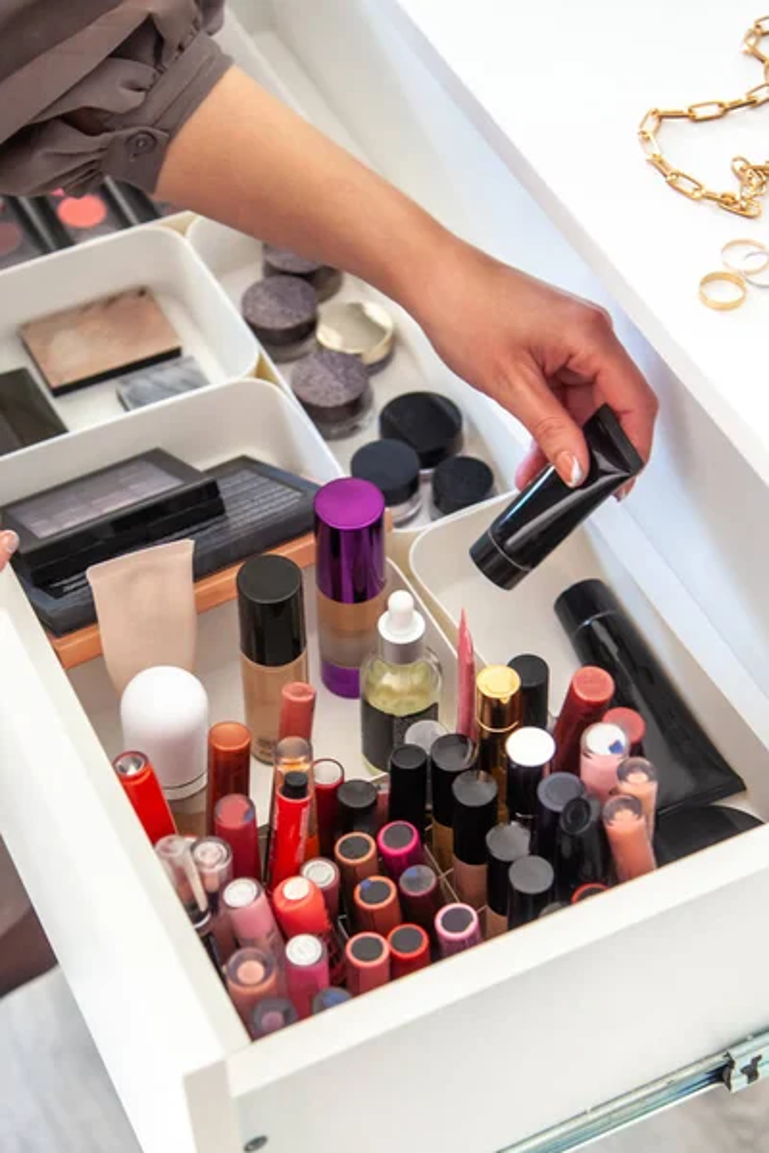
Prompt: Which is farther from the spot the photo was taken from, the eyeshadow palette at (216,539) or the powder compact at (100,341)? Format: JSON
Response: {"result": "powder compact"}

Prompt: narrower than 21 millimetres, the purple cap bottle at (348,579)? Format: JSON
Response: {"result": false}

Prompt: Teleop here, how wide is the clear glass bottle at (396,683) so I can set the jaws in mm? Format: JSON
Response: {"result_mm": 37}

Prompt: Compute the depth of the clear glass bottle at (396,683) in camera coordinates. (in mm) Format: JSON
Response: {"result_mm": 1002}

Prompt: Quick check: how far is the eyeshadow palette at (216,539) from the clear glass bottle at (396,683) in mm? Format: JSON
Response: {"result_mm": 135}

